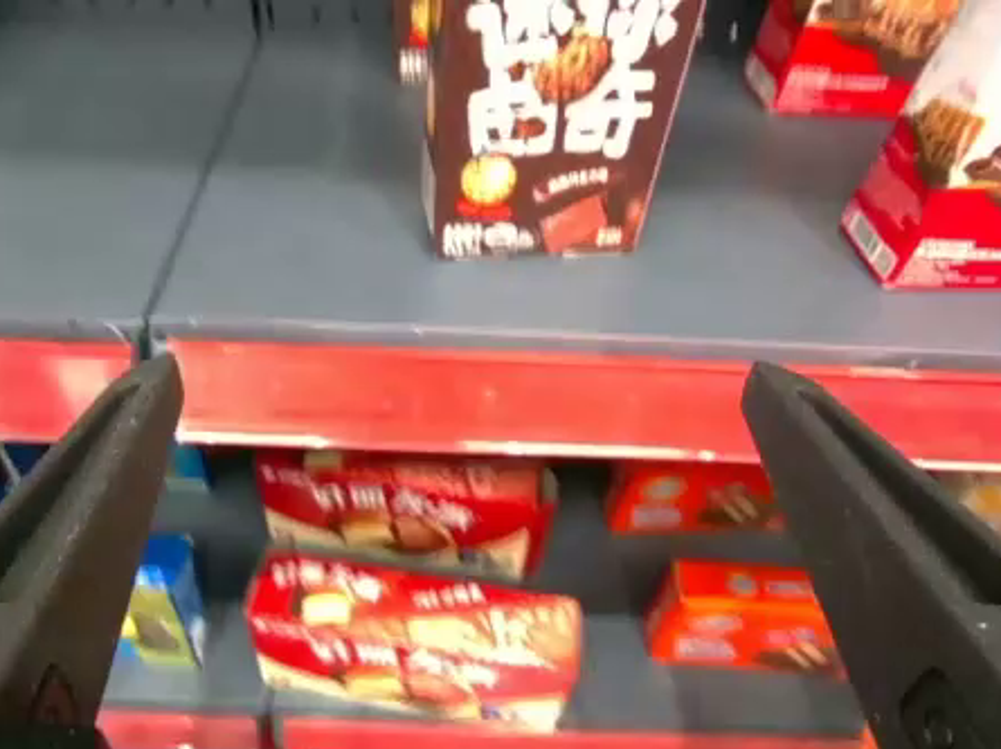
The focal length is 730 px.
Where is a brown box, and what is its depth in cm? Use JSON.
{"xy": [567, 113], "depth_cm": 26.3}
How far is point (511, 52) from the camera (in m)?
0.247
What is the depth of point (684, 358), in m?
0.275
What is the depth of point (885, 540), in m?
0.084
